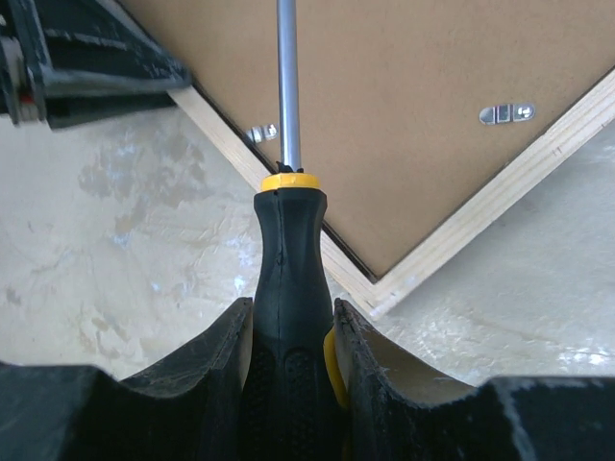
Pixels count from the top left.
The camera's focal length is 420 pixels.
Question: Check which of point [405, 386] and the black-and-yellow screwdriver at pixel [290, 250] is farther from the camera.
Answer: That's the black-and-yellow screwdriver at pixel [290, 250].

